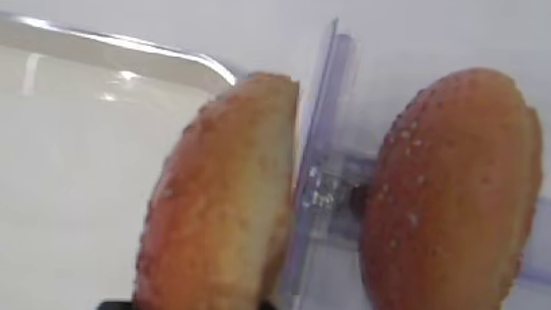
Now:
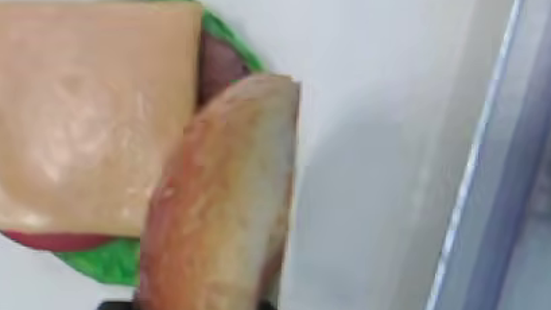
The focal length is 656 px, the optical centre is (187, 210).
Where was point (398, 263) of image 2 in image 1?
out of view
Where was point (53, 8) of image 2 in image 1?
out of view
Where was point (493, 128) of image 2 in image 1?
out of view
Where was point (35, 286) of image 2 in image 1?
out of view
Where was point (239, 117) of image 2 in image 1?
moved
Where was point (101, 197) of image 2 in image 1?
out of view
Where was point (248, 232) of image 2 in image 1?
moved
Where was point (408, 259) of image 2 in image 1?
out of view
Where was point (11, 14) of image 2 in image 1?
out of view
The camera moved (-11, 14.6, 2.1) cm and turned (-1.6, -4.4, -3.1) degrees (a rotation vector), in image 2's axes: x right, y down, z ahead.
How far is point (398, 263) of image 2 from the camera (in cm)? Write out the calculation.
Same point in image 1: out of view, so can't triangulate
Depth by eye ≈ 28.2 cm
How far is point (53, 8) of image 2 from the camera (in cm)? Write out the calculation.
Same point in image 1: out of view, so can't triangulate
Depth by eye ≈ 24.1 cm
